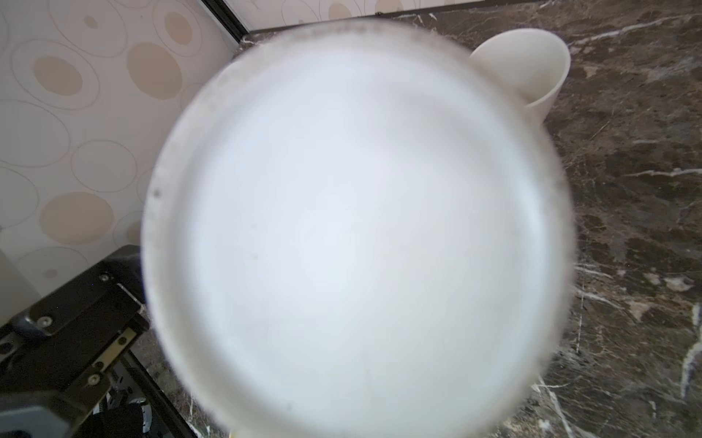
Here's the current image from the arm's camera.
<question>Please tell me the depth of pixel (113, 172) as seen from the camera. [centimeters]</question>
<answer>53.5 cm</answer>
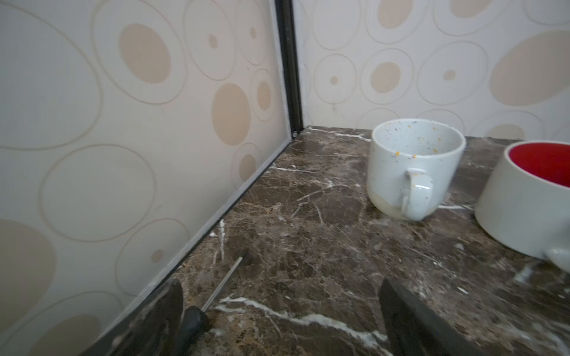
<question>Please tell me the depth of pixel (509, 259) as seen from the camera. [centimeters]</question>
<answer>20.0 cm</answer>
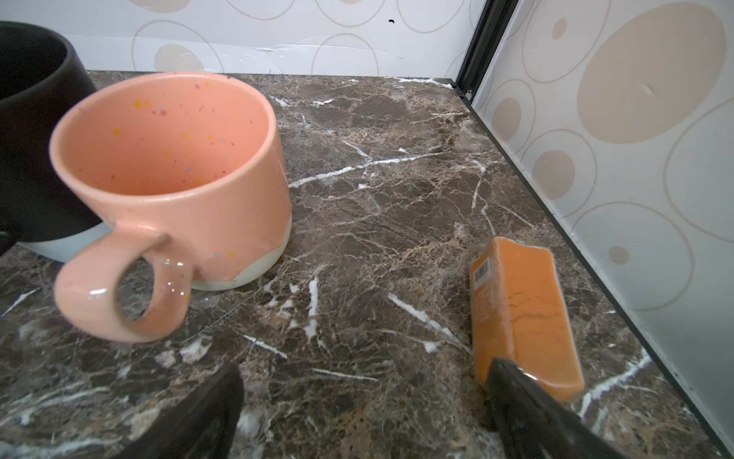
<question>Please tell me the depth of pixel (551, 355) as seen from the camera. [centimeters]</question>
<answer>13.3 cm</answer>
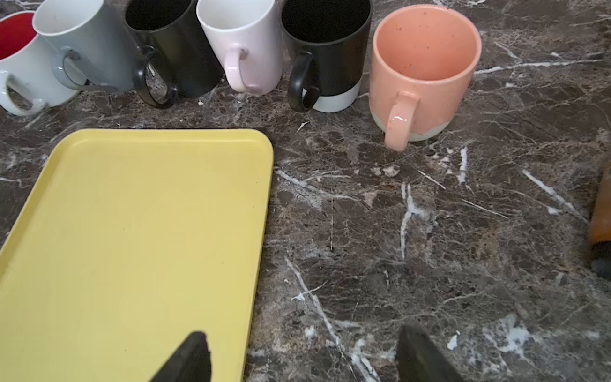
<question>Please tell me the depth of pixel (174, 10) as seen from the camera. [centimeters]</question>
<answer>36.0 cm</answer>
